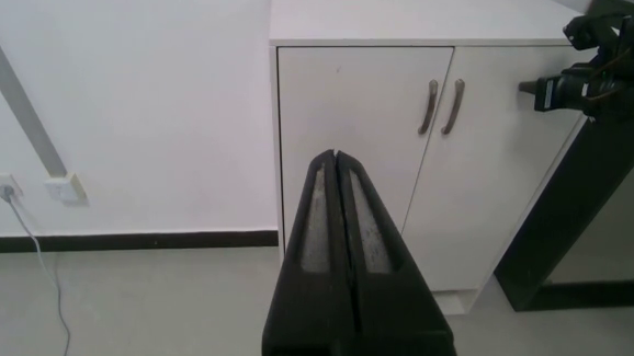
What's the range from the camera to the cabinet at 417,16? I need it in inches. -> 21
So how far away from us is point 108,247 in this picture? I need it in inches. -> 42
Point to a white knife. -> no white knife visible
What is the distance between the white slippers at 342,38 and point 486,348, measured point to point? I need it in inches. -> no white slippers in this image
